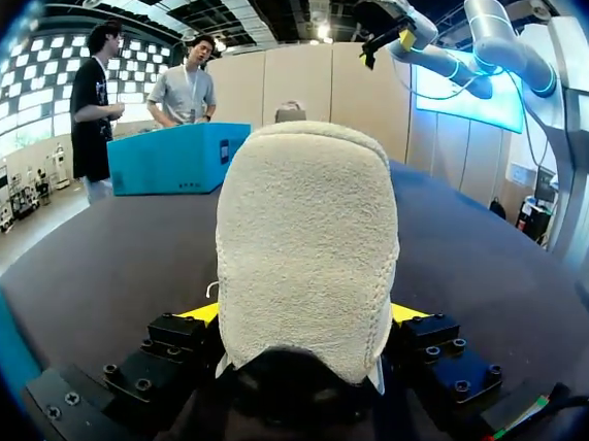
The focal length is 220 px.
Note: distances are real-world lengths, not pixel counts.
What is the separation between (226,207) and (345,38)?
5.86 meters

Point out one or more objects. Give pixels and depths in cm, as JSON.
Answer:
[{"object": "shoe", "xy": [306, 247], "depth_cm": 5.9}]

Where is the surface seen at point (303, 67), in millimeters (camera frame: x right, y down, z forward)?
(80, -1645, 1925)

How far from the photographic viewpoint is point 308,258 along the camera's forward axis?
0.192 feet

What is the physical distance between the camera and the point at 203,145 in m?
0.37

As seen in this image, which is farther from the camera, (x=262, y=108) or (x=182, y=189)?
(x=262, y=108)

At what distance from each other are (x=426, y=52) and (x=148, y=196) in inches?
32.74

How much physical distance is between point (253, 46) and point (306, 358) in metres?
6.00

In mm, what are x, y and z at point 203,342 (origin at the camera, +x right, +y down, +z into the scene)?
(-34, 45, 67)

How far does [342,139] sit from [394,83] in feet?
7.62

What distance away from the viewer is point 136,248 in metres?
0.21

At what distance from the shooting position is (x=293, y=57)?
1903mm

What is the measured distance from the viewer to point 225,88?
2.24 metres

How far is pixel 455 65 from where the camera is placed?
0.42m

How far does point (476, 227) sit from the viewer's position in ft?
0.93

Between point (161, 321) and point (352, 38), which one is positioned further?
point (352, 38)

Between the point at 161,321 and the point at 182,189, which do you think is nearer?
the point at 161,321

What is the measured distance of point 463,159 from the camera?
1847 mm
